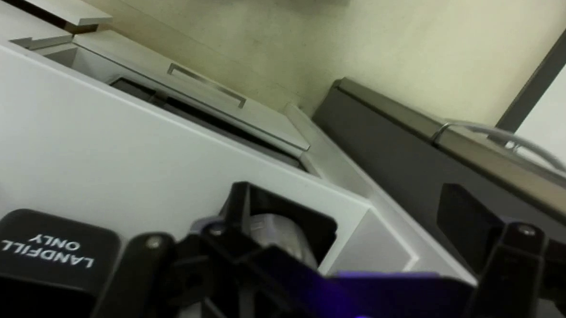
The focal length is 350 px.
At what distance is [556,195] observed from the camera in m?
0.605

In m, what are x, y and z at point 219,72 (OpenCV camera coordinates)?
(-0.293, -0.398, 1.608)

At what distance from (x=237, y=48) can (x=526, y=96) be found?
1.659 metres

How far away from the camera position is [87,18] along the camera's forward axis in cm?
102.3

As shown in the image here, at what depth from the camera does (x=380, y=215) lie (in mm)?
679

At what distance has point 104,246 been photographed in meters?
0.528

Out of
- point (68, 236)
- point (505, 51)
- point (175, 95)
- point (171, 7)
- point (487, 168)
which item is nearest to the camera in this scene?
point (68, 236)

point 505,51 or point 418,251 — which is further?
point 505,51

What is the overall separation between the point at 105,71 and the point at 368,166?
829mm

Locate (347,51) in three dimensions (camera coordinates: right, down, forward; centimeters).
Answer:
(30.8, -51.6, 169.4)

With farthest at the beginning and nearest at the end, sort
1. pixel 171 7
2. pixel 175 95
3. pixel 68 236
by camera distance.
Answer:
pixel 171 7 → pixel 175 95 → pixel 68 236

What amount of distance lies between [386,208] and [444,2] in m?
1.421

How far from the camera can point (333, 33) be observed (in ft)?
5.404

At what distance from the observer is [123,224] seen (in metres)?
0.588

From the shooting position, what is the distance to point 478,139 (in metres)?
0.850

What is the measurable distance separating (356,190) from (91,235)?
574 mm

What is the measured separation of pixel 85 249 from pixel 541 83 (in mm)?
2344

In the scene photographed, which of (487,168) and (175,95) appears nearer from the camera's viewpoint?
(487,168)

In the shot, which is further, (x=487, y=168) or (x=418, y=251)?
(x=487, y=168)

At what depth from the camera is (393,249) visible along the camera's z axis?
60.9 cm

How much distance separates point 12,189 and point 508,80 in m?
2.219

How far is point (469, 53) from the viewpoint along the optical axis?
6.016 ft

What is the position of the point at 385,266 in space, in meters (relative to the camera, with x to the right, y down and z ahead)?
(0.176, 0.185, 0.610)
